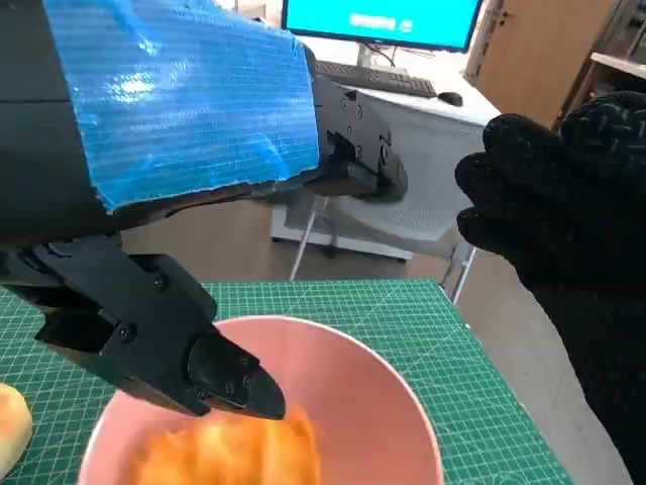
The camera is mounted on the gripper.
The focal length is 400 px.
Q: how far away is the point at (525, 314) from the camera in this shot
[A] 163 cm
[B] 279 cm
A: A
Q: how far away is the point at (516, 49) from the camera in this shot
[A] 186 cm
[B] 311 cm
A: B
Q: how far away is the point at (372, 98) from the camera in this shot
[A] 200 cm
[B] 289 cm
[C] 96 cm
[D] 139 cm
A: C
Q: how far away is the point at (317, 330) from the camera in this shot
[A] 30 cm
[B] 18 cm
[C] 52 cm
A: A
